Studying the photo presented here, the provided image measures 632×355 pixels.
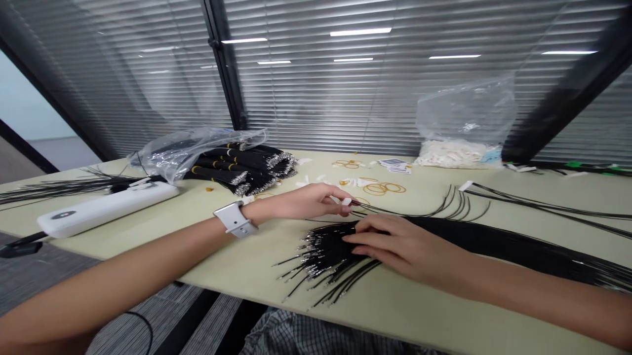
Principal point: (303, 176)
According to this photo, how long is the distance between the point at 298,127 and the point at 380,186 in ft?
1.60

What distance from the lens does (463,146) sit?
0.43 metres

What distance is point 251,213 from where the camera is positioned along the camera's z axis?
0.553 feet

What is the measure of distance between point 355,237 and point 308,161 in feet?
1.21

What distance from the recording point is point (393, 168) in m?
0.46

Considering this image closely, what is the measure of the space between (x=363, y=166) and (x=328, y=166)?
0.10m

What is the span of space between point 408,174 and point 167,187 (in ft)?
1.83

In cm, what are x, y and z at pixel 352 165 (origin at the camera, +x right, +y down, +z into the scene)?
(15.2, -4.5, 48.2)

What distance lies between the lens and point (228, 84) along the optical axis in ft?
1.88

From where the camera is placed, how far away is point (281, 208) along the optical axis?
178 mm

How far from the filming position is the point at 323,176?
392 millimetres

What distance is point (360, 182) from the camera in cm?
35.6

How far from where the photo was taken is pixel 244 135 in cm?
44.1

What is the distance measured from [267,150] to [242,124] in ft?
1.22

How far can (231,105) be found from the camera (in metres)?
0.61

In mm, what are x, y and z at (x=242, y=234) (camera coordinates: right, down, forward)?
(-66, 84, 169)

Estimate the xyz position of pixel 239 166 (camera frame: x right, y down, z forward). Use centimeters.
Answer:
(-16.3, -3.4, 39.5)
